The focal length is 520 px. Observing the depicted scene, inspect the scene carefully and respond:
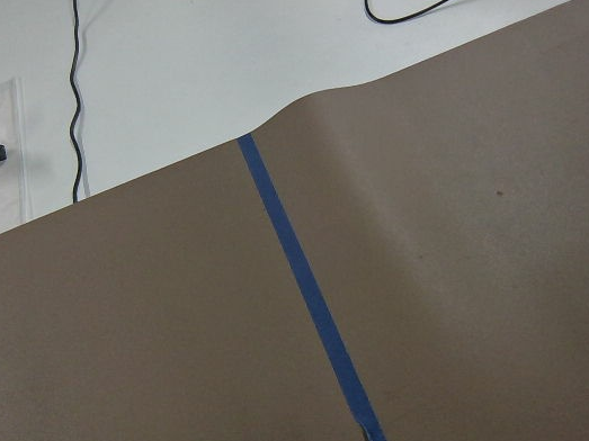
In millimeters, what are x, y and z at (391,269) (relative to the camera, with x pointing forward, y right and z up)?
(285, 53, -27)

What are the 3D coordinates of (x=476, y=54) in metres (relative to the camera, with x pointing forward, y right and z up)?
(0.354, 0.124, 0.113)

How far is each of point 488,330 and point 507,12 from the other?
38.9 centimetres

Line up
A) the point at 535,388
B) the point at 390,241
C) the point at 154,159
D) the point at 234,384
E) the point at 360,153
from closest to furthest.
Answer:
the point at 535,388 → the point at 234,384 → the point at 390,241 → the point at 360,153 → the point at 154,159

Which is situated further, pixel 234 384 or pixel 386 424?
pixel 234 384

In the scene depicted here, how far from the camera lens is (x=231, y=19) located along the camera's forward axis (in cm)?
59.1

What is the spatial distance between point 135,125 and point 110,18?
18.3cm

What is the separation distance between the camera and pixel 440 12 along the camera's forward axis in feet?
1.760

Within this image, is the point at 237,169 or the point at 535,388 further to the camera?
the point at 237,169

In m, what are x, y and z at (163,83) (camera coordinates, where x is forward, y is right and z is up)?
(0.558, -0.136, 0.143)

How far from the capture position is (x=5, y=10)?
68.3cm

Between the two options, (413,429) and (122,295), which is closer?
(413,429)

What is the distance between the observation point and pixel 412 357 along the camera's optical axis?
25.8cm

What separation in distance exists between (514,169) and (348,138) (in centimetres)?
10.2

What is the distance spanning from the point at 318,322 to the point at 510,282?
0.337 feet

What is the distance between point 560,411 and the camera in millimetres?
232

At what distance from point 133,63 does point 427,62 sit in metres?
0.354

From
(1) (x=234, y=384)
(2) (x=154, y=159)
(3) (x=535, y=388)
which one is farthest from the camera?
(2) (x=154, y=159)

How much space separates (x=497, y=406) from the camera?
23.9 cm

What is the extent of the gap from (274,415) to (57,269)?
0.169 metres

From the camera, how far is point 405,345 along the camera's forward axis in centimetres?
26.2

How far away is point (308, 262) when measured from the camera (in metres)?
0.297

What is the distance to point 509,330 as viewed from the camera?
0.256 meters
